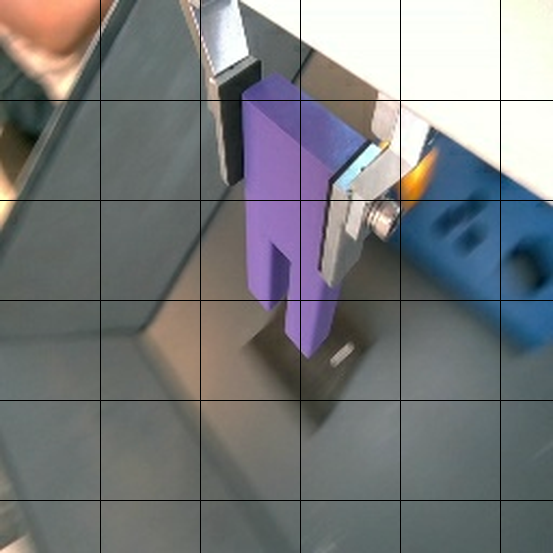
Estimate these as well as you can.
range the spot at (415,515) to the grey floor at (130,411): 37.5 centimeters.
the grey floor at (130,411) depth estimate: 46.7 centimeters.
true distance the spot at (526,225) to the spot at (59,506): 56.3 centimeters.
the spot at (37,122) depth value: 83.1 centimeters.
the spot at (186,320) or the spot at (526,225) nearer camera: The spot at (526,225).
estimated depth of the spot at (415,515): 37.8 centimeters.
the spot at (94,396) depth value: 46.8 centimeters.
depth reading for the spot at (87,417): 45.1 centimeters.
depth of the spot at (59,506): 39.4 centimeters.
